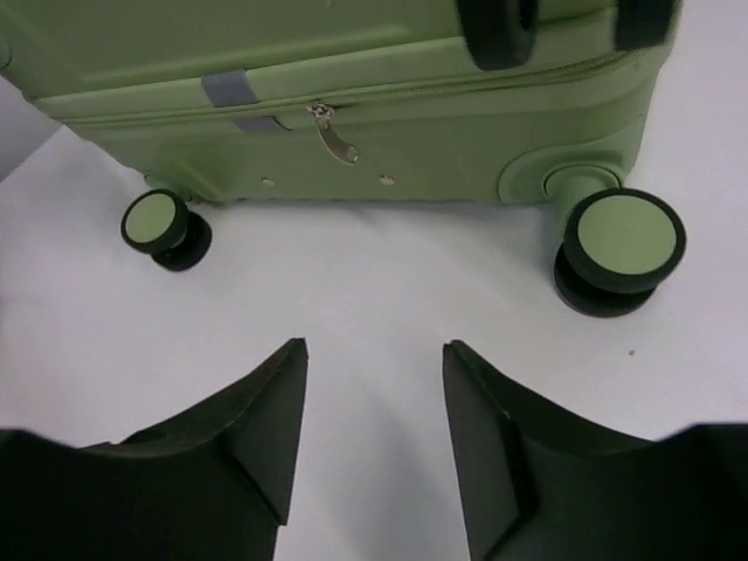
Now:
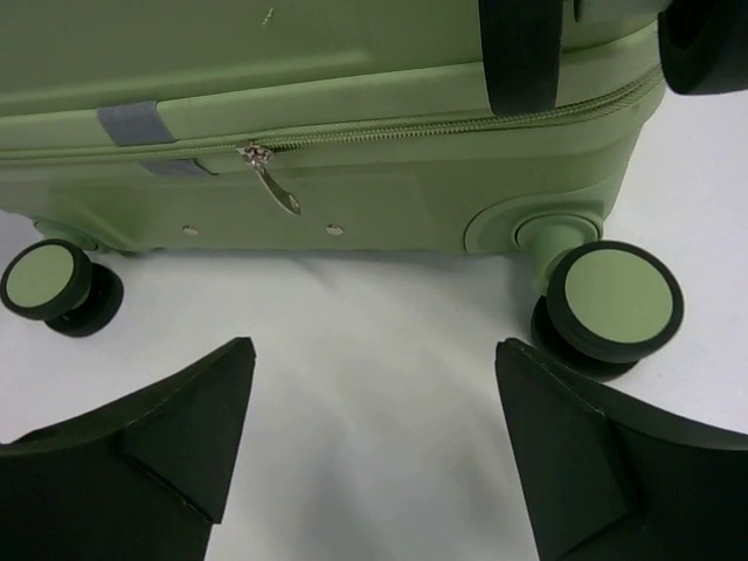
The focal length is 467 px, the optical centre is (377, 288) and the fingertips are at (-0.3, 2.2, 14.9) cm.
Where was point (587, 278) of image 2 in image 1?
[598, 222]
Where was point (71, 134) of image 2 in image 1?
[181, 98]
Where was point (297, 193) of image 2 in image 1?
[357, 145]
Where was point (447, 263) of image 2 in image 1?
[487, 213]
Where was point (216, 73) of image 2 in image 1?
[291, 45]
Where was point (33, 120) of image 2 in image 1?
[153, 88]
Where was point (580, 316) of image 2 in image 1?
[589, 253]
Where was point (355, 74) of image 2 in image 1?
[398, 43]
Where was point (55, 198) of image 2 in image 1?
[163, 153]
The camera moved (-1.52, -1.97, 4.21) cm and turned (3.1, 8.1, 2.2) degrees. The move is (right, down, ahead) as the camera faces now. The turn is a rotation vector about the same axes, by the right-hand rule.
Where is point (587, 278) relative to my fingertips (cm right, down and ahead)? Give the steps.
Match in image 1: (598, 222)
Lens distortion: small
With the camera's turn undone = (598, 222) rotated by (-3.1, -8.1, -2.2) degrees = (519, 244)
Parallax in x = 519 − 587 = -68 px
Pixels from centre = 519 − 377 = 142 px
Depth = (focal length × move right − pixels from centre × move ahead) ÷ parallax = (467 × (-1.52) − 142 × 4.21) ÷ (-68) = (-709.84 − 597.82) ÷ (-68) = -1307.66 ÷ (-68) = 19.2 cm
Right of the camera = (x − centre x) × depth ÷ focal length = (587 − 377) × 19.2 ÷ 467 = 8.6 cm
Down from the camera = (y − centre y) × depth ÷ focal length = (278 − 288) × 19.2 ÷ 467 = -0.4 cm
From the fingertips = (right, down, depth) − fingertips = (8.6, -0.4, 19.2) − (-0.3, 2.2, 14.9) = (8.9, -2.6, 4.3) cm
Between the fingers? no
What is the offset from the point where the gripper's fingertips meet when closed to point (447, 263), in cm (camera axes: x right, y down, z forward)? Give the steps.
Match in image 1: (487, 213)
Lens distortion: small
With the camera's turn undone = (487, 213) rotated by (-3.1, -8.1, -2.2) degrees = (416, 237)
Parallax in x = 416 − 447 = -31 px
Pixels from centre = 416 − 377 = 39 px
Depth = (focal length × move right − pixels from centre × move ahead) ÷ parallax = (467 × (-1.52) − 39 × 4.21) ÷ (-31) = (-709.84 − 164.19) ÷ (-31) = -874.03 ÷ (-31) = 28.2 cm
Right of the camera = (x − centre x) × depth ÷ focal length = (447 − 377) × 28.2 ÷ 467 = 4.2 cm
Down from the camera = (y − centre y) × depth ÷ focal length = (263 − 288) × 28.2 ÷ 467 = -1.5 cm
From the fingertips = (right, down, depth) − fingertips = (4.2, -1.5, 28.2) − (-0.3, 2.2, 14.9) = (4.5, -3.7, 13.3) cm
Between the fingers? no
